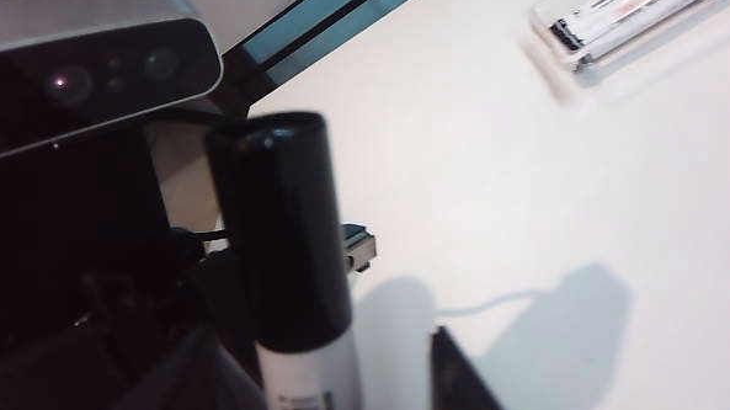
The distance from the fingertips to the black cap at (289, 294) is 24 mm.
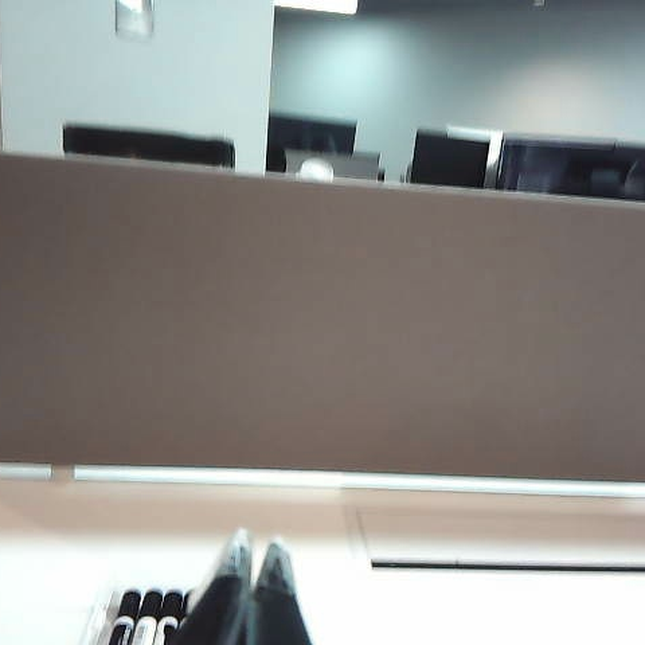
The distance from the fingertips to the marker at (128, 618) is 428 mm.
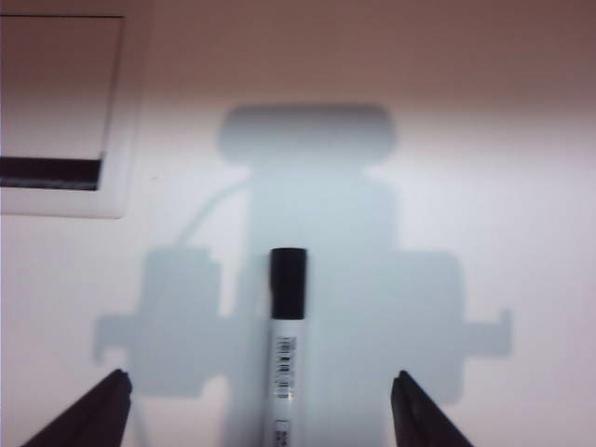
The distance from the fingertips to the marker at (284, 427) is 93 mm.
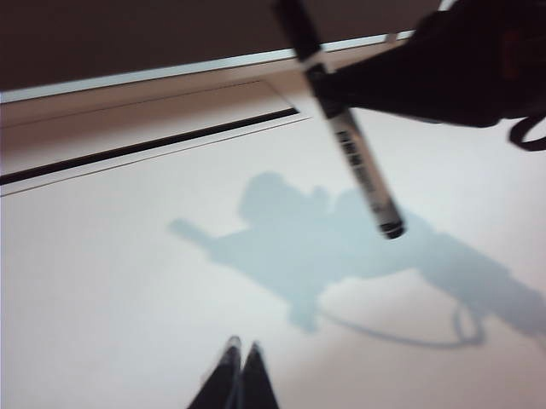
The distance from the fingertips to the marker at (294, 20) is 161 mm.
